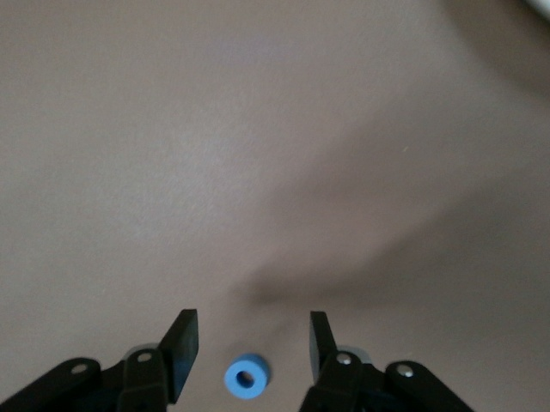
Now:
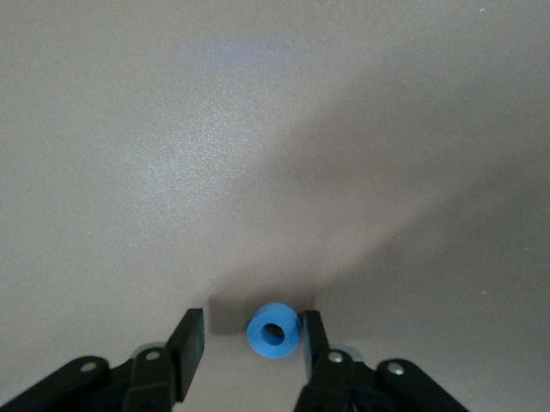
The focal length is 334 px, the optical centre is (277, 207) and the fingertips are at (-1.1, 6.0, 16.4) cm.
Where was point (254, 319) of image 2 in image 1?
[231, 367]
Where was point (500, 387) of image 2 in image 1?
out of view
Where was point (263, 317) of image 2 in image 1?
[238, 365]
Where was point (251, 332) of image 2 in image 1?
[228, 377]
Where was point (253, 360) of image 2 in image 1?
[229, 399]
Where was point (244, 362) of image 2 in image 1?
[221, 400]
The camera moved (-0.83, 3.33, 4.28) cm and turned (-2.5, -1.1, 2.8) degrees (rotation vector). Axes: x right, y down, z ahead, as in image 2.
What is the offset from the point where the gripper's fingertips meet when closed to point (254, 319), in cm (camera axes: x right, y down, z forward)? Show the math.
Same point in image 1: (231, 367)
Lens distortion: small
With the camera's turn undone = (231, 367) rotated by (2.5, 1.1, -2.8) degrees = (246, 351)
Parallax in y = 351 − 319 = 32 px
Pixels from centre = 351 − 207 = 144 px
Depth = (focal length × move down − pixels from centre × move ahead) / parallax = (334 × 3.33 − 144 × 4.28) / 32 = (1112.22 − 616.32) / 32 = 495.9 / 32 = 15.5 cm
Right of the camera = (x − centre x) × depth / focal length = (254 − 277) × 15.5 / 334 = -1.1 cm
Down from the camera = (y − centre y) × depth / focal length = (319 − 207) × 15.5 / 334 = 5.2 cm
Offset = (right, down, depth) − fingertips = (-1.1, 5.2, 15.5) − (-1.1, 6.0, 16.4) = (0.0, -0.8, -0.9) cm
Is that point where the fingertips would close? yes
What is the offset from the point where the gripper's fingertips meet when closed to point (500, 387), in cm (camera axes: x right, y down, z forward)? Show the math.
Same point in image 1: out of view, so can't triangulate
Depth by eye ≈ 15.1 cm
Right of the camera ≈ 10.2 cm
Down from the camera ≈ 8.3 cm
Offset = (right, down, depth) − fingertips = (10.2, 8.3, 15.1) − (-1.1, 6.0, 16.4) = (11.3, 2.3, -1.3) cm
Is that point where the fingertips would close? no
